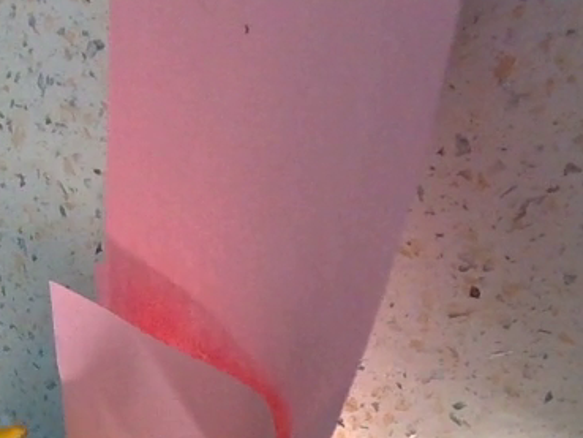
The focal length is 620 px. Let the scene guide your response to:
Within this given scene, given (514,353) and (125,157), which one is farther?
(125,157)

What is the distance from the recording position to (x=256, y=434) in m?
0.121

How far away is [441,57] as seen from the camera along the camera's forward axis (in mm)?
107

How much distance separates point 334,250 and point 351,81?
3.0 cm

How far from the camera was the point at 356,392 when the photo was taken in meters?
0.125

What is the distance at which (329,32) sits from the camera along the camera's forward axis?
0.368 ft

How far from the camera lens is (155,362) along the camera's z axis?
13.8 centimetres

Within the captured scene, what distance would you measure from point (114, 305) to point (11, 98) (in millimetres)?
64

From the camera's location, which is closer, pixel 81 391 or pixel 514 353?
pixel 514 353

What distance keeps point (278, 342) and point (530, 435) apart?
4.9cm

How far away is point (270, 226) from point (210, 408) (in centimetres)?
4.2

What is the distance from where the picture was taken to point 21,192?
0.169 metres

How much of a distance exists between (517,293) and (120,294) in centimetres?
9.0

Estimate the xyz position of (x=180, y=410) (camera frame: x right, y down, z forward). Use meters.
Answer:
(-0.025, 0.043, 0.135)

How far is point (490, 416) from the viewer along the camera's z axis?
0.112 meters

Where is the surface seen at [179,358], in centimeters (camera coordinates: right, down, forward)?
(-2.5, 3.1, 13.4)

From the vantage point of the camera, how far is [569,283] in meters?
0.103

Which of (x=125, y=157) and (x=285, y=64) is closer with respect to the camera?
(x=285, y=64)

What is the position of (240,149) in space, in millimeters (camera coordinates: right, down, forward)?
(-10, -13, 124)

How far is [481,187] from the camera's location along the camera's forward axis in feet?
0.356
